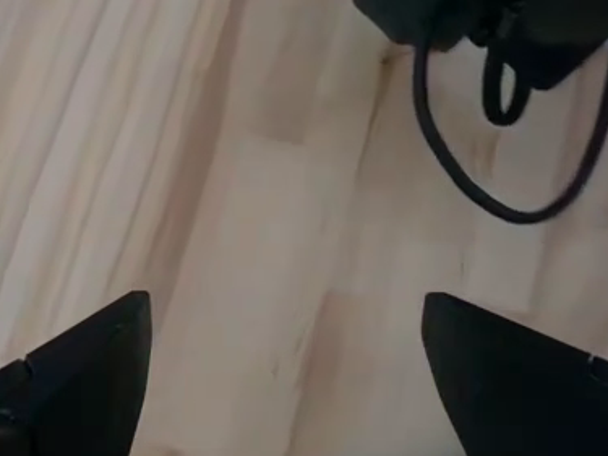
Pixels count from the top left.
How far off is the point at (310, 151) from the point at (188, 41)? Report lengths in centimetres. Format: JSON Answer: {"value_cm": 15}
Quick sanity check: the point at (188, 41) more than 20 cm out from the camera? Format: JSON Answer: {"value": true}
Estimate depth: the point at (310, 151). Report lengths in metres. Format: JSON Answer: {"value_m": 0.42}
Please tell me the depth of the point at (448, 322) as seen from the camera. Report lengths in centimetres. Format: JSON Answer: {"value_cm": 10}
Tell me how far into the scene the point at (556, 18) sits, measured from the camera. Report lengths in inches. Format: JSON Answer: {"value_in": 9}
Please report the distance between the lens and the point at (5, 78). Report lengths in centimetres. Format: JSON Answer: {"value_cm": 45}
